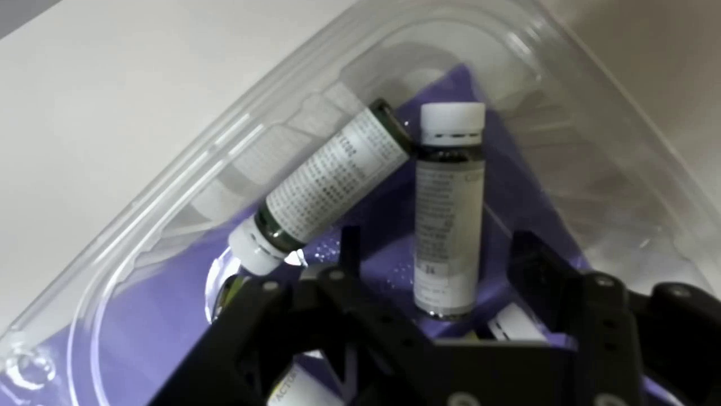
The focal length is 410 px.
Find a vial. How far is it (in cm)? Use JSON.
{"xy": [452, 162], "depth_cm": 14.5}
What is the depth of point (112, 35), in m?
0.17
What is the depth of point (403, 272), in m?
0.18
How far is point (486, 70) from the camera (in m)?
0.16
